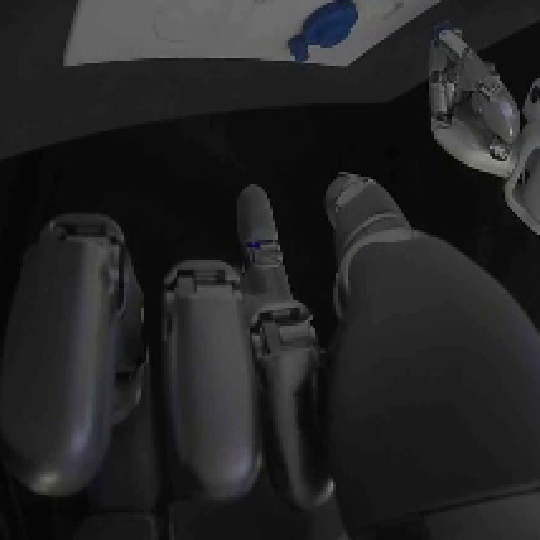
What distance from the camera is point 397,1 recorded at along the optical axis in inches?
12.63

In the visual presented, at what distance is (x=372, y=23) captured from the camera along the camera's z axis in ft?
1.19

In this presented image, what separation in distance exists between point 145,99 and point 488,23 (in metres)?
0.58

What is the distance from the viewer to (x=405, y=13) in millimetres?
356

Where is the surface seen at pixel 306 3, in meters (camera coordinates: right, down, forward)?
(0.026, -0.200, 0.279)

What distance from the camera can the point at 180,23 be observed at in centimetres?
24.5

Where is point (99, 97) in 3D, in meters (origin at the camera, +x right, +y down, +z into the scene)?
(-0.170, -0.130, 0.297)

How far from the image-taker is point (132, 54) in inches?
10.00

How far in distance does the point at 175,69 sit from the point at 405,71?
0.49 meters

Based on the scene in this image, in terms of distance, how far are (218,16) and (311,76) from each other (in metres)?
0.26

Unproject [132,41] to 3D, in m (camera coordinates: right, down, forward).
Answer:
(-0.115, -0.142, 0.239)

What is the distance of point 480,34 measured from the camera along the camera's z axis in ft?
1.66

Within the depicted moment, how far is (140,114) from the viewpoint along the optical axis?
37.0 centimetres

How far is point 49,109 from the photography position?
0.876 feet

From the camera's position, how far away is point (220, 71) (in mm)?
363
